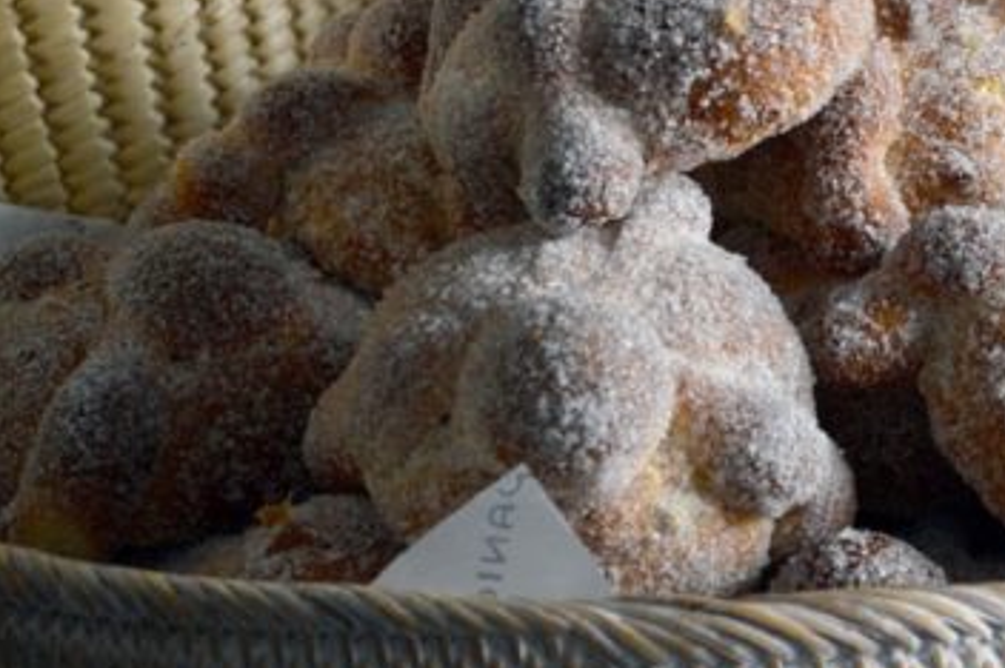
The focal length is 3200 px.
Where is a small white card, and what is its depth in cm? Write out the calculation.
Pixel: (501, 549)
Edges: (378, 575), (586, 549)
Apparent span = √((586 − 378)² + (575 − 549)²) = 210 px
Actual span ≈ 4.1 cm
Distance from the camera = focal length × actual span ÷ apparent span = 3200 × 4.1 ÷ 210 = 62.5 cm
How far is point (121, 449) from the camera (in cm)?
66.6
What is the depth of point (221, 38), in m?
0.879
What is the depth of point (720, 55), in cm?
65.7
